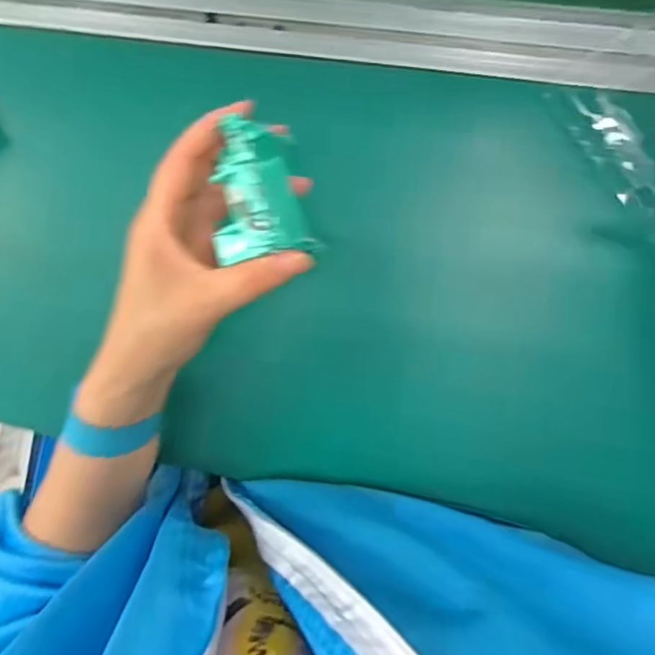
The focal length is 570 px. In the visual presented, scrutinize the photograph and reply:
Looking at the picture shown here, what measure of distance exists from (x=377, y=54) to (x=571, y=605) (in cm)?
34.7

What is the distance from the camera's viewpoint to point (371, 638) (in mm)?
225

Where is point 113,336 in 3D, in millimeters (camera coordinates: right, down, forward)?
(-117, 4, 299)

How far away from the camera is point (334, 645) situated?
0.746 ft

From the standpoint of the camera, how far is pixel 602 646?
26.5 cm

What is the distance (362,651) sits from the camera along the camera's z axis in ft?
0.724

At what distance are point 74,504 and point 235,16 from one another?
0.347 m

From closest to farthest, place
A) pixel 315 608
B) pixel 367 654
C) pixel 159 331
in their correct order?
pixel 367 654 → pixel 315 608 → pixel 159 331

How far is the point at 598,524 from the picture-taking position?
0.495 metres

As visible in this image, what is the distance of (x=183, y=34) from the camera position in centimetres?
39.2

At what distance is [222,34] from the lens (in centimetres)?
39.0

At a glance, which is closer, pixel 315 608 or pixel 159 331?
pixel 315 608

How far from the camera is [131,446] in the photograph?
1.153ft

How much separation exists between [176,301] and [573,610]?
22.3cm

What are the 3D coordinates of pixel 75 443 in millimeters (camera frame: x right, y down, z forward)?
(-153, 67, 337)

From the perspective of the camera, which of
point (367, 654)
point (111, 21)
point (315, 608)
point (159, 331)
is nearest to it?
point (367, 654)

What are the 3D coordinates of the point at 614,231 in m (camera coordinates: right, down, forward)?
(0.183, -0.067, 0.395)

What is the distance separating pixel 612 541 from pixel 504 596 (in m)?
0.254

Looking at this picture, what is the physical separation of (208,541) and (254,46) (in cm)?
32.9

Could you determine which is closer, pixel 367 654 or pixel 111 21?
pixel 367 654

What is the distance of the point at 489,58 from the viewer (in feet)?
1.303

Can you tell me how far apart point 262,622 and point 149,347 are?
13.1 centimetres
